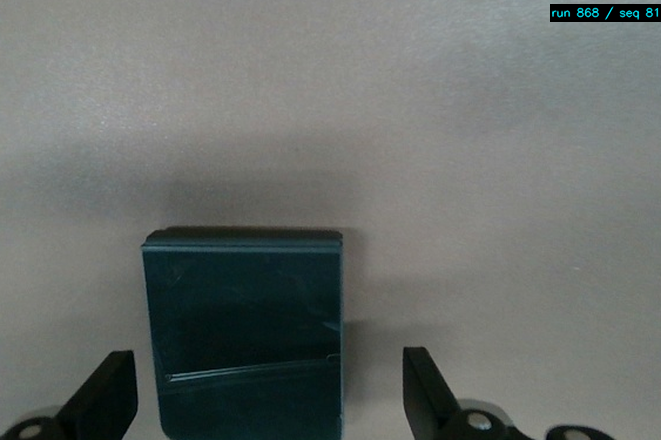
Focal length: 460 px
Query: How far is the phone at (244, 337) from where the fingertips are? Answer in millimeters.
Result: 12 mm
